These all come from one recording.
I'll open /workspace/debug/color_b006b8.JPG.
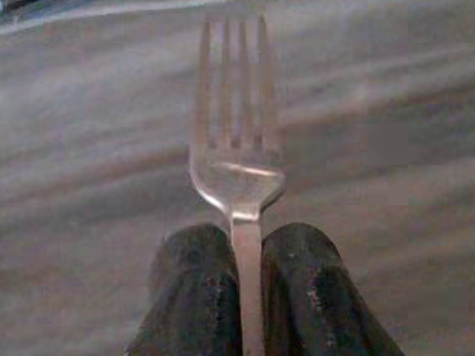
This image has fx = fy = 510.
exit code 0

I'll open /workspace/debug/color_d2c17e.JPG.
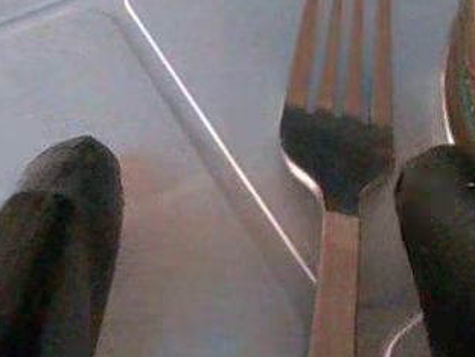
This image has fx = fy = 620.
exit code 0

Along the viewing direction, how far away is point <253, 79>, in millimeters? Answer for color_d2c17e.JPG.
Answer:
133 millimetres.
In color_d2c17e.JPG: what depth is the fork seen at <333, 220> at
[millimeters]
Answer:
110 millimetres.
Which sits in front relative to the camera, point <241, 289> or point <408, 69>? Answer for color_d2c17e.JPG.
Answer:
Point <241, 289>.
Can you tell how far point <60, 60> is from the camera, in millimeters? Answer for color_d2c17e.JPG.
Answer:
132 millimetres.
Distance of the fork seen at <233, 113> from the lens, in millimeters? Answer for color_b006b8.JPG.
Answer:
147 millimetres.
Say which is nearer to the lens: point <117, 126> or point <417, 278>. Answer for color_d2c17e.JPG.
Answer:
Point <417, 278>.
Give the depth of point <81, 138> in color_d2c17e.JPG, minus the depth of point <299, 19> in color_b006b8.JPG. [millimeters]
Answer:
-169 millimetres.
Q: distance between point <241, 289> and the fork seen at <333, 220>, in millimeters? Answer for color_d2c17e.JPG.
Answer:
20 millimetres.
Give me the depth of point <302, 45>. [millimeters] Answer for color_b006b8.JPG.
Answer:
241 millimetres.
